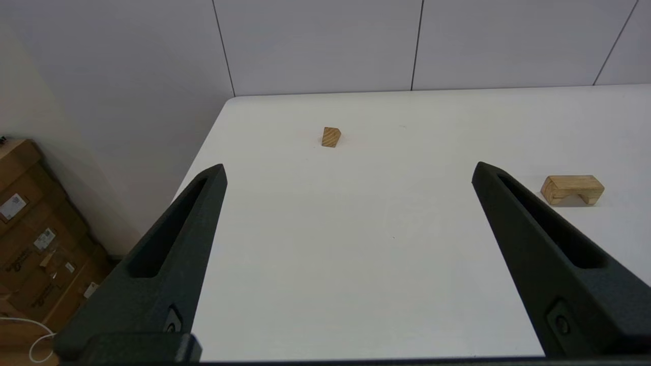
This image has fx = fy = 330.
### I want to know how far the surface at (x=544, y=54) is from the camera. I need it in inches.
26.9 in

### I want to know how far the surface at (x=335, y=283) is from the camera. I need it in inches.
14.4 in

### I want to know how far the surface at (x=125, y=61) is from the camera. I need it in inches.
27.1 in

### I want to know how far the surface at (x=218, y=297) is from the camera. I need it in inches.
14.1 in

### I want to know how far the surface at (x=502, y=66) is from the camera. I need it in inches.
27.6 in

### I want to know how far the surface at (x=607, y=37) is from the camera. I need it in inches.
26.0 in

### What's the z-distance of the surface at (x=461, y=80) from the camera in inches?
28.4 in

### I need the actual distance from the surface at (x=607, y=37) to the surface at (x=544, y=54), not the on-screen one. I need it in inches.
4.6 in

